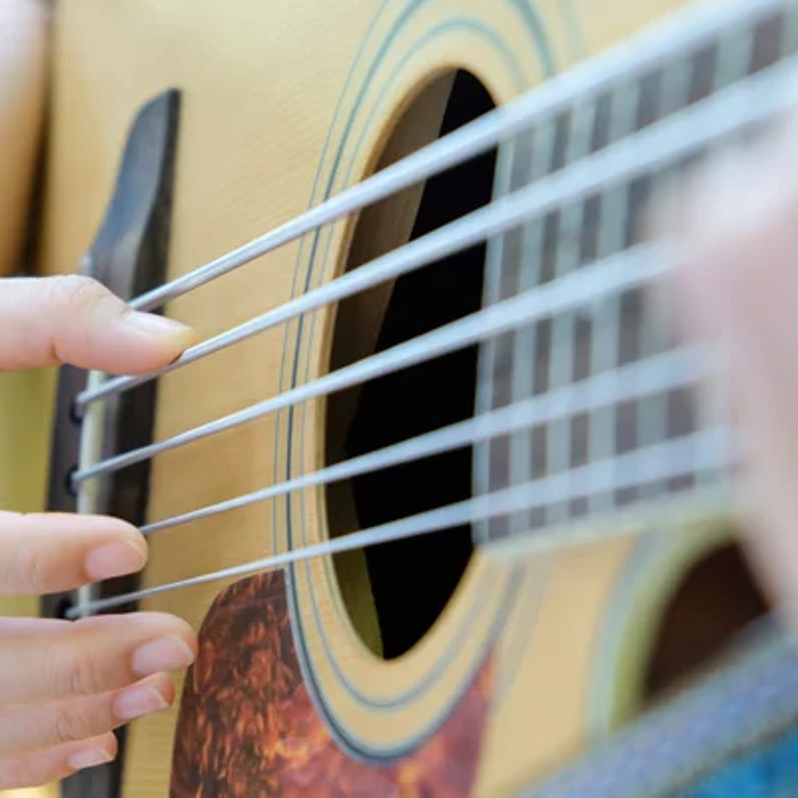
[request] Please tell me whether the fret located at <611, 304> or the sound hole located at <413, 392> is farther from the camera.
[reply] The sound hole
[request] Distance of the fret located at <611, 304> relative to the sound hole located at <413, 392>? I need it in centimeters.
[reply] 12.9 cm
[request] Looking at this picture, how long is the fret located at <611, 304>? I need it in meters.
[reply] 0.053 m
